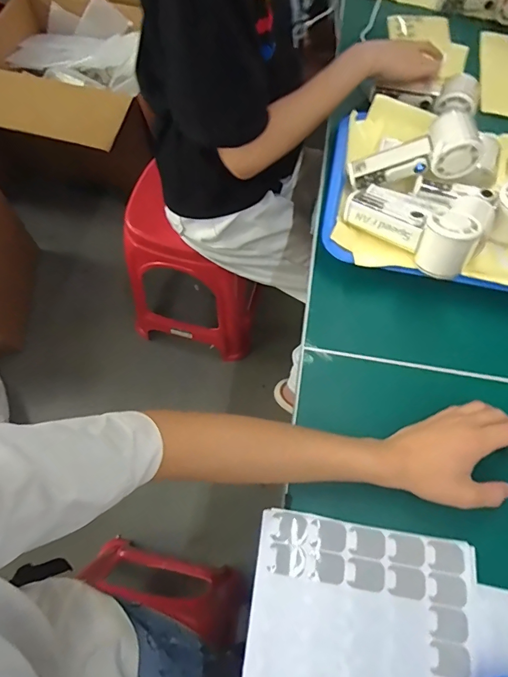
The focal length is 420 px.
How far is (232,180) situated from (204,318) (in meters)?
0.688

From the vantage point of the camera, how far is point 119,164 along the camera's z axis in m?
1.311

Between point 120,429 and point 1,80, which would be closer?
point 120,429

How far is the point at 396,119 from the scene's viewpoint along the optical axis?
59.5 centimetres

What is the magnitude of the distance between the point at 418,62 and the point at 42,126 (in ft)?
3.341

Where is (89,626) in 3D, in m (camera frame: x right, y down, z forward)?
(-0.188, 0.329, 0.473)

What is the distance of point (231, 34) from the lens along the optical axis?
494mm

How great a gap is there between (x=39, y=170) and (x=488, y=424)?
1396 millimetres

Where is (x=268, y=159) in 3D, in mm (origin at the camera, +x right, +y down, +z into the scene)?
(21, -246, 569)

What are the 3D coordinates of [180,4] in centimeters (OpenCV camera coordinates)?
(-8.4, -38.0, 47.3)

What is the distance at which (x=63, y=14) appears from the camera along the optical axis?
1.385 metres

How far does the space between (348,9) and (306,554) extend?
0.913 m

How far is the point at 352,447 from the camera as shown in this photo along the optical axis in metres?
0.386

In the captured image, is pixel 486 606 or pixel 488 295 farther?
pixel 488 295

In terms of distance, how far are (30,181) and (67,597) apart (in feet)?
4.142

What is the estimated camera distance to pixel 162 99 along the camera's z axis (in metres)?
0.623

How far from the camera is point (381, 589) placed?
378mm

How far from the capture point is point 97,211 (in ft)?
4.754

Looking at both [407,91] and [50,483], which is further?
[407,91]

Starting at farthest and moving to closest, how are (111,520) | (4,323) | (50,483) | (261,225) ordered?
(4,323), (111,520), (261,225), (50,483)

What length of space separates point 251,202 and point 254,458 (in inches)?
20.32

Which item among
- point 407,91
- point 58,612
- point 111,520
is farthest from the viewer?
point 111,520

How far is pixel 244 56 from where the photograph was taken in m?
0.515
